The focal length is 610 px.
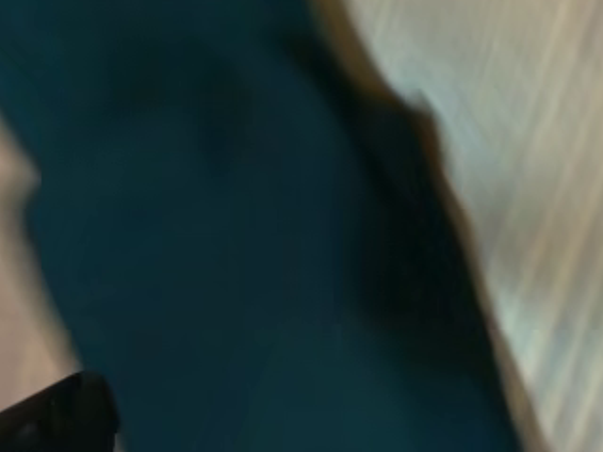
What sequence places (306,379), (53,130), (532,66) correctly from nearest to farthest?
(532,66), (306,379), (53,130)

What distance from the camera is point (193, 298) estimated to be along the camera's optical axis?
0.843 ft

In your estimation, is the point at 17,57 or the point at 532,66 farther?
the point at 17,57

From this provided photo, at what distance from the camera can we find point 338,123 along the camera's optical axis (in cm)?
22.7

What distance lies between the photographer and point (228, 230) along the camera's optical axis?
0.811 ft

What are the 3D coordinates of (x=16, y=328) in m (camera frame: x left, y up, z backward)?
(0.131, -0.047, -0.311)

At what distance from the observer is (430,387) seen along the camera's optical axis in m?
0.226

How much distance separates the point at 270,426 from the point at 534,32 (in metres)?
0.180

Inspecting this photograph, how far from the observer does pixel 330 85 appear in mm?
228

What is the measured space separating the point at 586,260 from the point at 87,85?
0.207m

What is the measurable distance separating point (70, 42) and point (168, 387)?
147 millimetres

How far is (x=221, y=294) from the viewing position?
25.2 centimetres

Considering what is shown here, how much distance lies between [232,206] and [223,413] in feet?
0.276

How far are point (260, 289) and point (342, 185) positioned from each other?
5.2 centimetres

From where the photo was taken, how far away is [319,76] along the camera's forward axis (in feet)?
0.749

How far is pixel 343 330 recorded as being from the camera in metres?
0.235

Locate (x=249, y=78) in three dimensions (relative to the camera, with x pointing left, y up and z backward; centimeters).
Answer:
(1.9, 5.7, -23.6)

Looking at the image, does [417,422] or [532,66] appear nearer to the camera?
[532,66]

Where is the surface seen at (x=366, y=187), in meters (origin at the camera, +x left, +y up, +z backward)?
(-0.025, 0.014, -0.226)

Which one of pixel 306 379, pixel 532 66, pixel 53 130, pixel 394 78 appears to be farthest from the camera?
pixel 53 130

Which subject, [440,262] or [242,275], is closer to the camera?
[440,262]

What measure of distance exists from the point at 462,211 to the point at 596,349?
0.219ft

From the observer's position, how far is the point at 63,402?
0.089m
